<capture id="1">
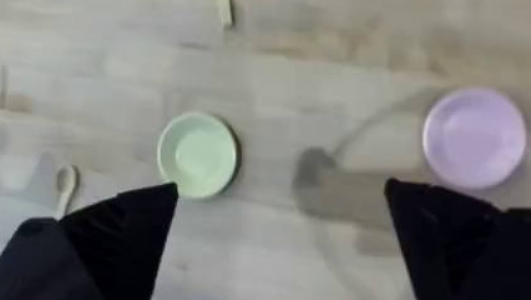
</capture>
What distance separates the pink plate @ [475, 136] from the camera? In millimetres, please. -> Approximately 375 millimetres.
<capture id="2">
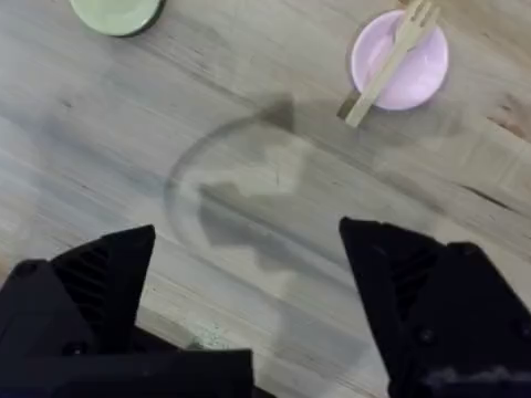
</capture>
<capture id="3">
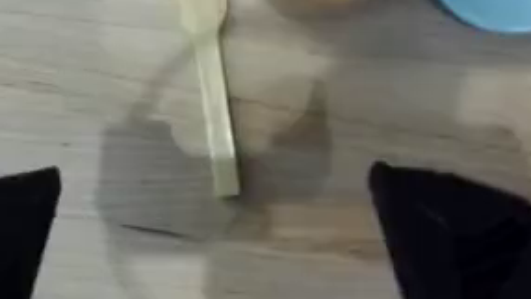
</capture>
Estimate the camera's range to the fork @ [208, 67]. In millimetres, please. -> It's roughly 304 millimetres from the lens.
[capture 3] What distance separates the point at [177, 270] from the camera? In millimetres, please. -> Roughly 311 millimetres.
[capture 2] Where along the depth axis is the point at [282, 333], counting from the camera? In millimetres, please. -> 408 millimetres or so.
